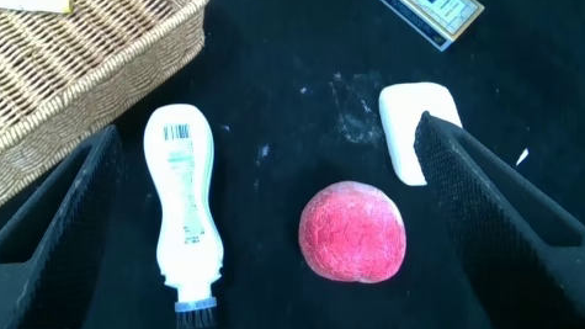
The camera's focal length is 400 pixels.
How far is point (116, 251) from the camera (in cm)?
27.5
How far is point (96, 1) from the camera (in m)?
0.335
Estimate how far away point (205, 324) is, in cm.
24.3
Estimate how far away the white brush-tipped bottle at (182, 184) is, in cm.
26.2
